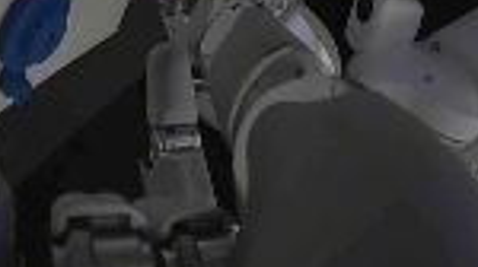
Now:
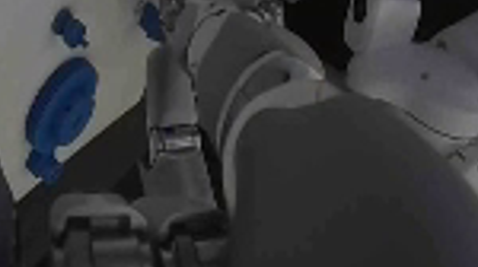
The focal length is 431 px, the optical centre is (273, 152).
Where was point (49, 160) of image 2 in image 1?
[20, 79]
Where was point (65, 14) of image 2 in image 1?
out of view
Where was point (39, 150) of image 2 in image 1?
[10, 68]
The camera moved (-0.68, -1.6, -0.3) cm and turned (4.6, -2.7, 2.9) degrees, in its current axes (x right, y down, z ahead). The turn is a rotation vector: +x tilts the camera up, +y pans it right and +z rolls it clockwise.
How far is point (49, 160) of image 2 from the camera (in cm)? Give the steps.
Same point in image 1: (20, 79)
Lens distortion: too large to triangulate
Depth by eye: about 27.9 cm
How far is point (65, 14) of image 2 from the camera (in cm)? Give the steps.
Same point in image 1: out of view, so can't triangulate
Depth by eye: about 22.1 cm
